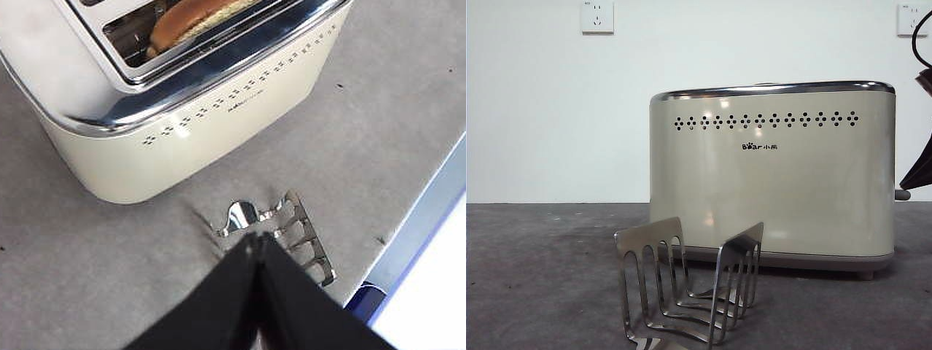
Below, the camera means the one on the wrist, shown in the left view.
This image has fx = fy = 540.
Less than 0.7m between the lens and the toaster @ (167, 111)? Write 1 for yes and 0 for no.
1
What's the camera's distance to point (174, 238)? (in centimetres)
Somewhere near 47.9cm.
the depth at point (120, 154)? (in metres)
Around 0.351m.
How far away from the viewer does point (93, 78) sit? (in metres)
The depth is 0.322m.
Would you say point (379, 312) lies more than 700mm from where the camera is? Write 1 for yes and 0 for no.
0
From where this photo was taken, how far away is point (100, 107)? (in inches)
The camera is 12.4in from point (100, 107).
